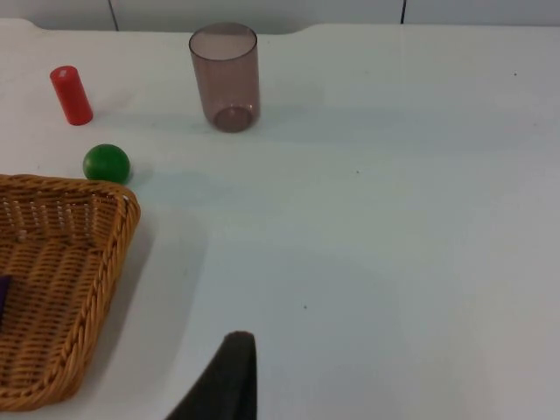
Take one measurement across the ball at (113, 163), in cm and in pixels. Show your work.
Physical size ≈ 4.5 cm
Endpoints: (83, 159), (130, 166)
Apparent size = √((130 - 83)² + (166 - 159)²) = 48 px
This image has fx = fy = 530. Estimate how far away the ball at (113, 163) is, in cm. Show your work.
Depth = focal length · physical size / apparent size = 530 · 4.5 / 48 = 49.7 cm
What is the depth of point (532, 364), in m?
0.41
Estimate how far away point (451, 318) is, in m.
0.43
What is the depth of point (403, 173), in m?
0.55
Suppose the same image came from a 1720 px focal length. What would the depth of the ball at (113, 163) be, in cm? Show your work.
Depth = focal length · physical size / apparent size = 1720 · 4.5 / 48 = 161.2 cm
